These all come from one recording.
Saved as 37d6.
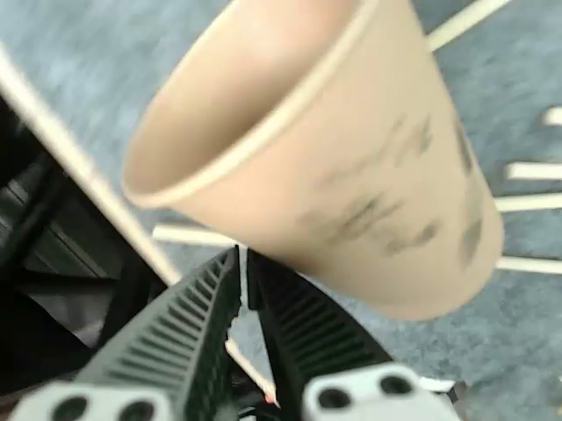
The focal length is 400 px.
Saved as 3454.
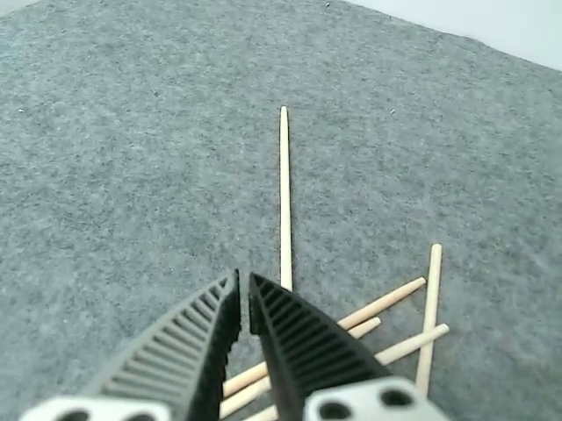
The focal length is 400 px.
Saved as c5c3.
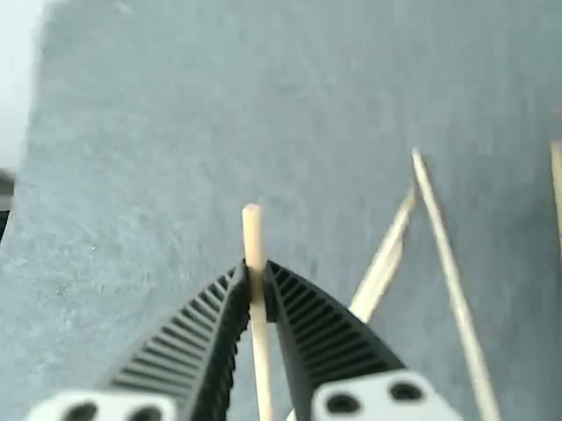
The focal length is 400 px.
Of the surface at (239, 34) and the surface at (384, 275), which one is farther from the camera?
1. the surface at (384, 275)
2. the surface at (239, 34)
2. the surface at (239, 34)
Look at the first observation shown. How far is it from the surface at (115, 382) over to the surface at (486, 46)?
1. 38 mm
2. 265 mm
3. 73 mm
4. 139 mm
4. 139 mm
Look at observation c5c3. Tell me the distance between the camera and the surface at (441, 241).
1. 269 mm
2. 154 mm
1. 269 mm
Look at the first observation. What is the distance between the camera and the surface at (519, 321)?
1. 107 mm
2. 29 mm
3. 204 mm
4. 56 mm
3. 204 mm
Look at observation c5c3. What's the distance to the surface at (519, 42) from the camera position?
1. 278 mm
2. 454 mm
1. 278 mm
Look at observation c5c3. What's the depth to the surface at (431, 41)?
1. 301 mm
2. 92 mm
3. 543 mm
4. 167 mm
1. 301 mm
